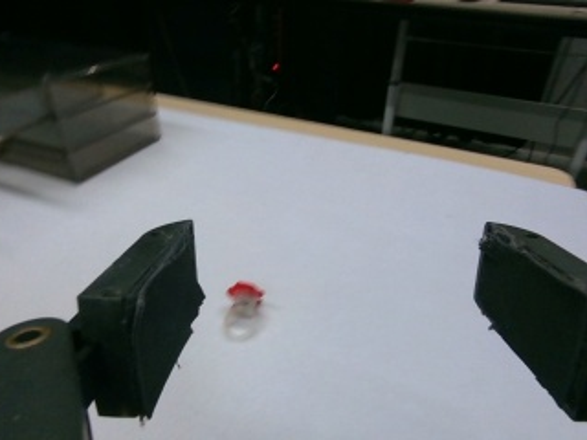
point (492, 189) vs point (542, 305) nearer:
Point (542, 305)
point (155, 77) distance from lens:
1.75 m
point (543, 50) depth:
1.61 m
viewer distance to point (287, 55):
2.02 m
